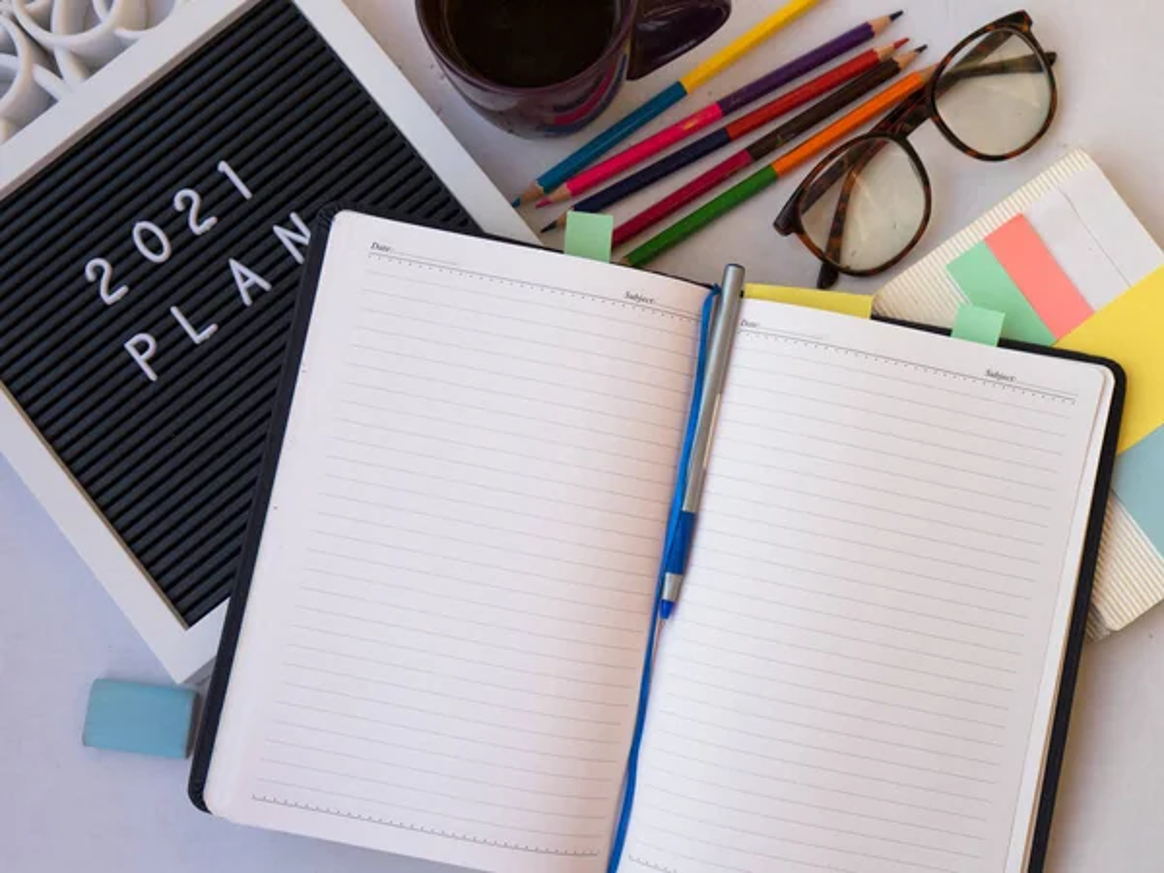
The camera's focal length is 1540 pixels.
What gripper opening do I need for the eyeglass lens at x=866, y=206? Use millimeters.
48
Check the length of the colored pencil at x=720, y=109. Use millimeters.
173
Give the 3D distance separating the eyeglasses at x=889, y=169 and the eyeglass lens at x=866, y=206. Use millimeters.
19
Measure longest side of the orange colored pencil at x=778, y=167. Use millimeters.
155
